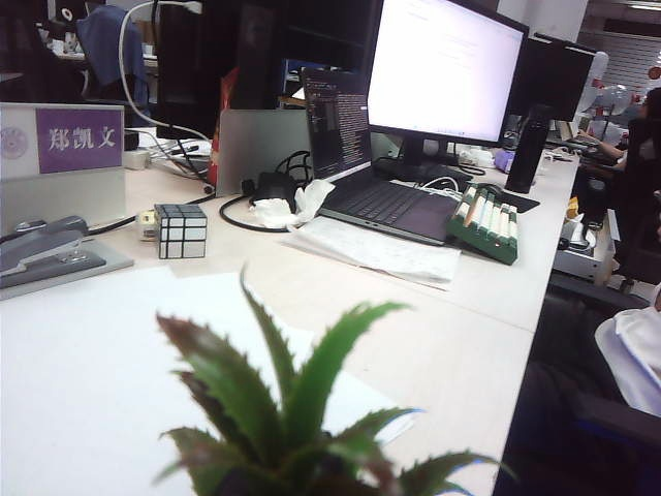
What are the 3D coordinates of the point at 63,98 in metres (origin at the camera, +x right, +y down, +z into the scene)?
(-1.245, -0.680, 2.125)

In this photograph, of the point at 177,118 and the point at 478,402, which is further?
the point at 177,118

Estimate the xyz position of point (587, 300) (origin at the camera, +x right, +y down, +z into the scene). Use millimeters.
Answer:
(598, 123, 1139)

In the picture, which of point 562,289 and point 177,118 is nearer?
point 177,118

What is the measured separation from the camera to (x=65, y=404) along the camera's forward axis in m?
0.355

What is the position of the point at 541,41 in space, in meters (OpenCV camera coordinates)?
(0.923, -0.947, 2.152)

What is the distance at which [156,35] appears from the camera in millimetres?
918

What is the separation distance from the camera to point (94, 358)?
411mm

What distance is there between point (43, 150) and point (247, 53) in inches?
20.37

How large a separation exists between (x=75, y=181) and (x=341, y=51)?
0.855 meters

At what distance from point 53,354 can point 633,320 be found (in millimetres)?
863

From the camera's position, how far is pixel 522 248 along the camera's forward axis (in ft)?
2.965

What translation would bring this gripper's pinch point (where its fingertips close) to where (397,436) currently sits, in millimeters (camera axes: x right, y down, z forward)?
(56, 113, 283)

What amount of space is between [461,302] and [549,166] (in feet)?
5.287

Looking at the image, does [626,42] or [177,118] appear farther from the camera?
[626,42]

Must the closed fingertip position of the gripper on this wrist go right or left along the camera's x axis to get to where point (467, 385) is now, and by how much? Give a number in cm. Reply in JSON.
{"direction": "right", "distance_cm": 13.4}

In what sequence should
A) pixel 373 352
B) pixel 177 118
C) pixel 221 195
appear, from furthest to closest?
1. pixel 177 118
2. pixel 221 195
3. pixel 373 352

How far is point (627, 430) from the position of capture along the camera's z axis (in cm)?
61.5

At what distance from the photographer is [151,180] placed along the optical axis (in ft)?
3.076

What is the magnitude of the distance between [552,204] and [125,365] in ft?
4.059

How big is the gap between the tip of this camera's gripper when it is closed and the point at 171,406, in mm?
314

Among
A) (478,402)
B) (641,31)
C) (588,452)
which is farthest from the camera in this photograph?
(641,31)

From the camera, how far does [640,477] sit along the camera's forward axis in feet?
2.142

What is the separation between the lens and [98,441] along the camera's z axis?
0.329 m

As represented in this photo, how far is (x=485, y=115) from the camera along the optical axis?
136.8 centimetres

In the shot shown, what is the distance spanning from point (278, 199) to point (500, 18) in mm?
900

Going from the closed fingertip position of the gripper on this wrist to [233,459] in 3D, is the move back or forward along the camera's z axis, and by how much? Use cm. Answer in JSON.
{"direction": "back", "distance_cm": 1.9}
